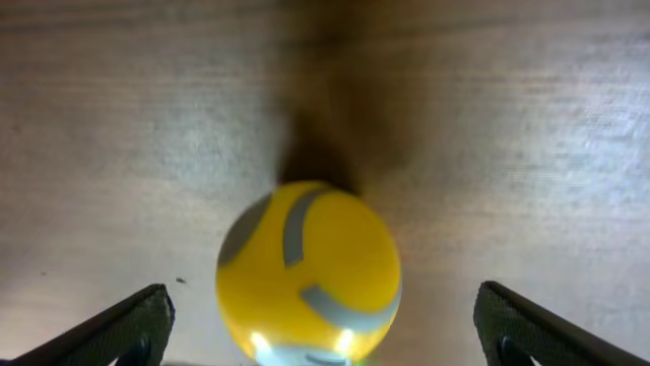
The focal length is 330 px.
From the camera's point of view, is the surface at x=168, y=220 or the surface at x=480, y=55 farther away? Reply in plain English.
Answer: The surface at x=168, y=220 is more distant.
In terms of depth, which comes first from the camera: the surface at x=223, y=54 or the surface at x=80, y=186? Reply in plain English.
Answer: The surface at x=223, y=54 is the nearer one.
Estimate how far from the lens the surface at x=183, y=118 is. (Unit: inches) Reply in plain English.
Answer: Roughly 4.2 inches from the viewpoint.
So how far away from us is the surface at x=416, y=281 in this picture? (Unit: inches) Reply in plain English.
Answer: Close to 6.1 inches.
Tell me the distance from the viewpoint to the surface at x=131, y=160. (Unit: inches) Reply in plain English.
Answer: Estimated at 4.9 inches.
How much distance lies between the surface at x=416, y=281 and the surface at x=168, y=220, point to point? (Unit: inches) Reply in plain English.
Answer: ~4.7 inches
